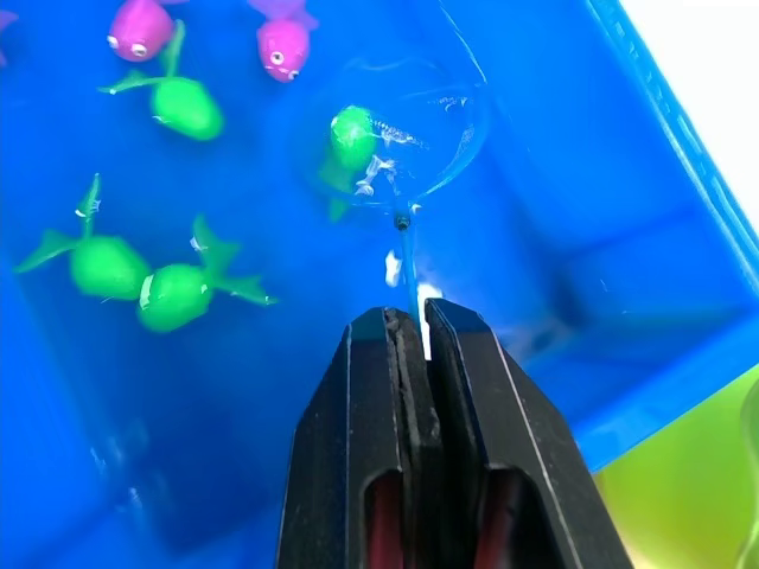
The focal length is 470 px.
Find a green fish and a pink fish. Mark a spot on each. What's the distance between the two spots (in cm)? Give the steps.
Green fish: pixel (185, 107), depth ≈ 16.0 cm
Pink fish: pixel (282, 36), depth ≈ 16.6 cm
Gap across the image ≈ 4.3 cm
Depth gap = 16.6 - 16.0 = 0.6 cm
Total distance = √(gap across the image² + depth gap²) = √(4.3² + 0.6²) = 4.3 cm
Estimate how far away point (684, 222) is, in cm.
12.7
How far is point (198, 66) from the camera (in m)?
0.17
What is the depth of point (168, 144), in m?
0.17
